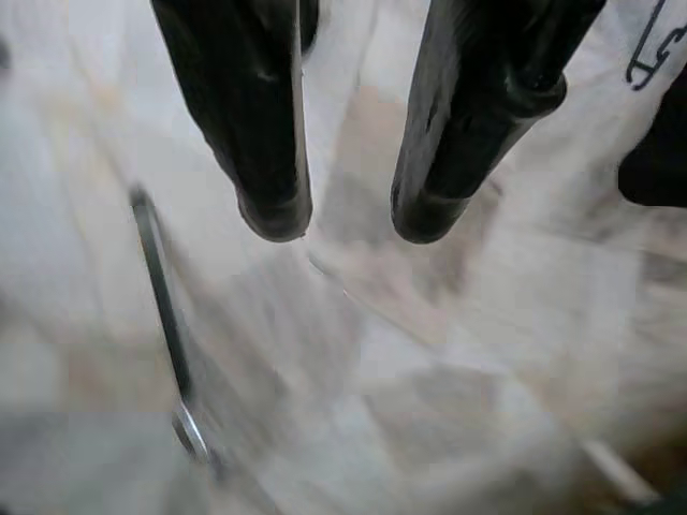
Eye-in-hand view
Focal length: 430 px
By my estimate, the surface at 601,341 is 35.7in from the camera.
From the viewpoint of this photo, the surface at 498,441 is 36.8in away.
The surface at 185,271 lies at roughly 26.8in from the camera.
The surface at 37,27 is at a depth of 21.4in.
Measured from the camera, the surface at 596,349 is 35.9in away.
